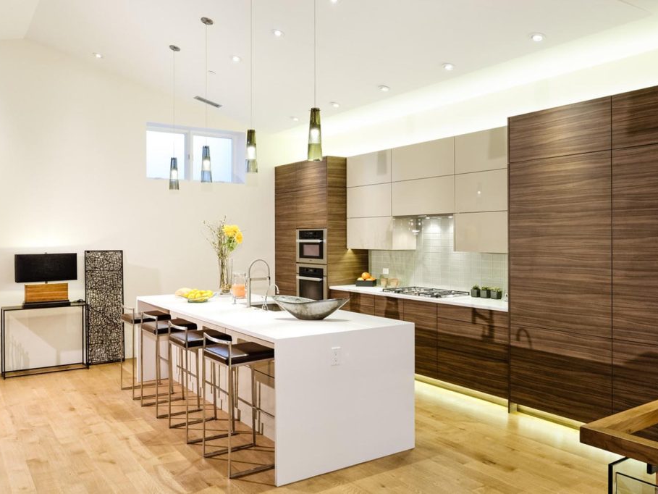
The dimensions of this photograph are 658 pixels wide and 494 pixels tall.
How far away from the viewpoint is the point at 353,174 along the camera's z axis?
645cm

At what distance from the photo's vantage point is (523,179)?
4.28 meters

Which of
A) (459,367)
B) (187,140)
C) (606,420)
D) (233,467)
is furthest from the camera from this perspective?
(187,140)

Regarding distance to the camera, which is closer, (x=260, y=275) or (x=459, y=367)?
(x=459, y=367)

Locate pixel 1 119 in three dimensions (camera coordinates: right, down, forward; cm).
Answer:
(-357, -139, 594)

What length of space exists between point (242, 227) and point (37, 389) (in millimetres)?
3116

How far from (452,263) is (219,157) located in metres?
3.56

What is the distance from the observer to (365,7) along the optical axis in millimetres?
3928

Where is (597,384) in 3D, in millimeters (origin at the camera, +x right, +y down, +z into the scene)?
(1895, 973, 3782)

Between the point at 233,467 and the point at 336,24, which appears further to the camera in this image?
the point at 336,24

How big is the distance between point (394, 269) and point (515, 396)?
2.34m

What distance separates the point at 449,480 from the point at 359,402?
695mm

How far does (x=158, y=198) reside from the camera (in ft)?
22.4

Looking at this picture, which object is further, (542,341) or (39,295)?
(39,295)

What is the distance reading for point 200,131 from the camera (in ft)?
23.6

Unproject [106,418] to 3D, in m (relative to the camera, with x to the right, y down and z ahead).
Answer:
(-1.80, 1.39, 4.41)

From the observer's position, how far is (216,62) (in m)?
5.59

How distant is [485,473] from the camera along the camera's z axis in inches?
129

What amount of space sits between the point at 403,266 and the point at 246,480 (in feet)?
11.5

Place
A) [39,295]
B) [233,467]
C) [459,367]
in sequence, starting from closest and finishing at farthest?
1. [233,467]
2. [459,367]
3. [39,295]

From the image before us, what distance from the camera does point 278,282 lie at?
24.6 ft

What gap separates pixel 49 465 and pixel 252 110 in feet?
15.1

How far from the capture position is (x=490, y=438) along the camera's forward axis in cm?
387
